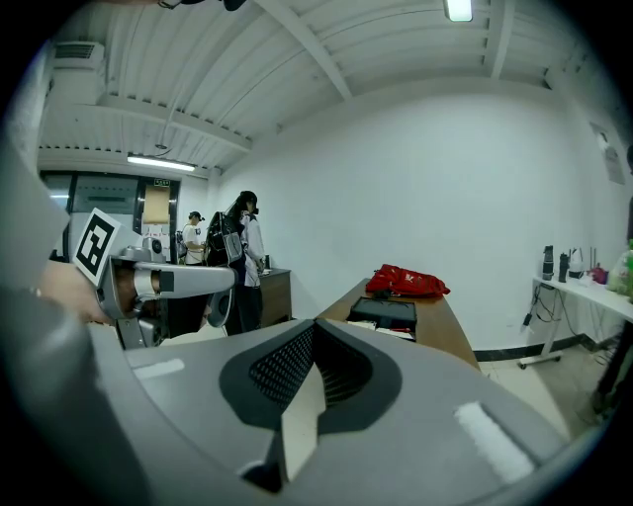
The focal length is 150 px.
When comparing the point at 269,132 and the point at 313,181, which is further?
the point at 269,132

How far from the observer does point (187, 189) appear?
2734 millimetres

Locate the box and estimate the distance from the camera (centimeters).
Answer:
(385,310), 51.5 centimeters

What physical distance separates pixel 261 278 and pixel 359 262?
0.994 metres

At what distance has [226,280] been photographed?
0.138 m

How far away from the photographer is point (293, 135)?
1.700 m

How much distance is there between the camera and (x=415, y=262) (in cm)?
108.0

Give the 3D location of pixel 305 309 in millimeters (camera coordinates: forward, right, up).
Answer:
(1746, -148, -724)

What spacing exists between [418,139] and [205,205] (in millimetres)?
4278

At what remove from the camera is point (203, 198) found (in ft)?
10.104

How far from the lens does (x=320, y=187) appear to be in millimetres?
1521

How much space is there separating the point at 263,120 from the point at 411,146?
6.710ft

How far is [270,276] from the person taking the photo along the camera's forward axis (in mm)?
1580

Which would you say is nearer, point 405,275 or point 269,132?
point 405,275

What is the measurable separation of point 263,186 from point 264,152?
57.8cm

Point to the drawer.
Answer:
(381,330)

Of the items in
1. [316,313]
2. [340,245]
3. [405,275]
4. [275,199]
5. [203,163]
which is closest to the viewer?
[405,275]

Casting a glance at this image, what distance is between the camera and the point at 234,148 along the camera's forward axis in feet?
7.547

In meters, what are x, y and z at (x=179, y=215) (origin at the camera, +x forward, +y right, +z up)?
(2.670, -3.168, 0.800)
